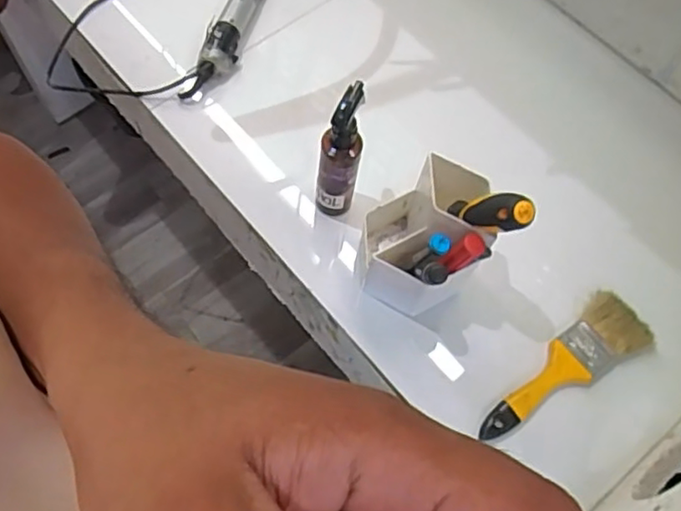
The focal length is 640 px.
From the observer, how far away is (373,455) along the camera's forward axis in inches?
5.52

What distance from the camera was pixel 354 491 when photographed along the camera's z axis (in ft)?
0.47

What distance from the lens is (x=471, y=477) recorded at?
0.454ft

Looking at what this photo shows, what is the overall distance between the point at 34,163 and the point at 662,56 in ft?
2.29

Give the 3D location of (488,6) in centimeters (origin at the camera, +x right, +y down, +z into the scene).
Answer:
(17.6, -30.4, 81.0)

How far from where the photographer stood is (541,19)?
806mm

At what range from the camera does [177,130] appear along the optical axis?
72.9 cm

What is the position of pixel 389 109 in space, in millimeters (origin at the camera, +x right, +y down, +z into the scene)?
(53, -168, 749)

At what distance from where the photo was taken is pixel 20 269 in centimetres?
24.1

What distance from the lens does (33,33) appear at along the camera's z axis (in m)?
1.29

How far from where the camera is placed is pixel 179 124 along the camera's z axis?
2.396ft

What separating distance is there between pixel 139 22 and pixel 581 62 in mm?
850

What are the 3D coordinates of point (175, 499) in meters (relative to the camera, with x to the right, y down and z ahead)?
(-0.037, 0.053, 0.136)

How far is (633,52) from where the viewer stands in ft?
2.55

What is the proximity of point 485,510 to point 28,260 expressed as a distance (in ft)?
0.64

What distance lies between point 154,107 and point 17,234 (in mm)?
481
